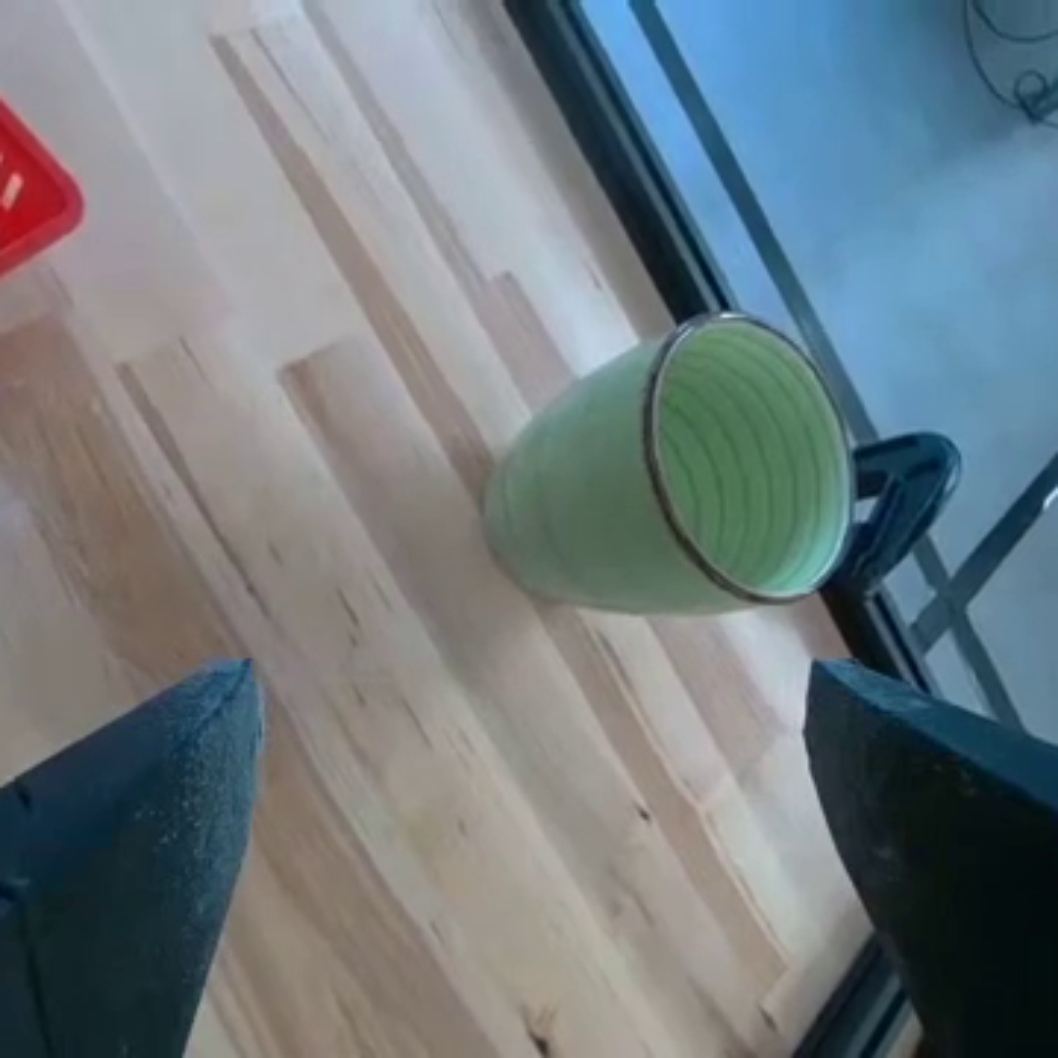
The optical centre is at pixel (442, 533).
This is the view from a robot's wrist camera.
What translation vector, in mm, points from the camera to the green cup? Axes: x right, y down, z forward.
54, 2, 262
